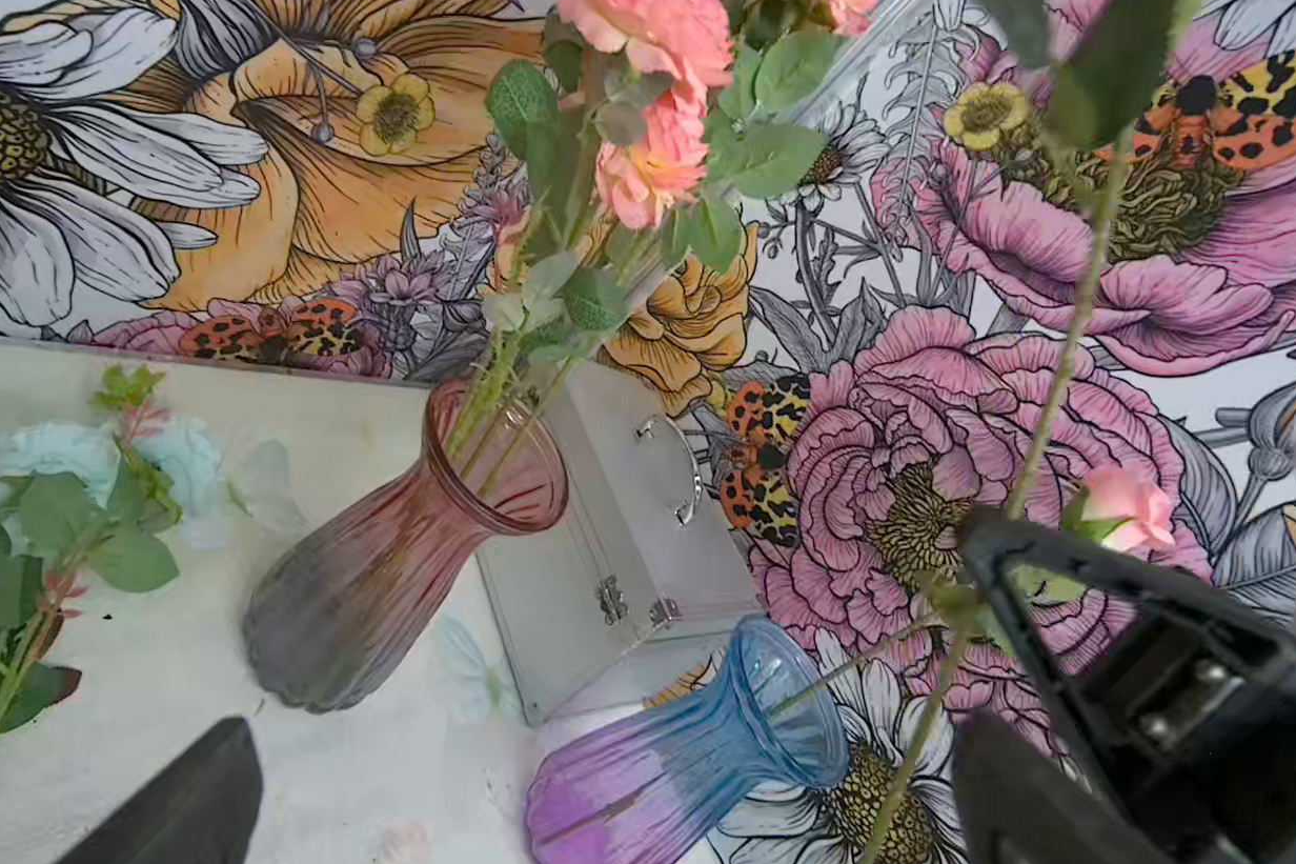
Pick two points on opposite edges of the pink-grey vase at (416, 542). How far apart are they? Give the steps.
Physical size ≈ 20.7 cm
Edge pixels: (278, 696), (503, 447)
Size in the image = √((503 − 278)² + (696 − 447)²) = 336 px
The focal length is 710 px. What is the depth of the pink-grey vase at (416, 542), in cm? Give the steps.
Depth = focal length × physical size ÷ size in the image = 710 × 20.7 ÷ 336 = 43.7 cm
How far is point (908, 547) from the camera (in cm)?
63.3
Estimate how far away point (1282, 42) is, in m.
0.516
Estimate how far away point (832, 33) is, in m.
0.386
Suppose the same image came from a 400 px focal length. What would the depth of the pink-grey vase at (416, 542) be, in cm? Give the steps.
Depth = focal length × physical size ÷ size in the image = 400 × 20.7 ÷ 336 = 24.6 cm
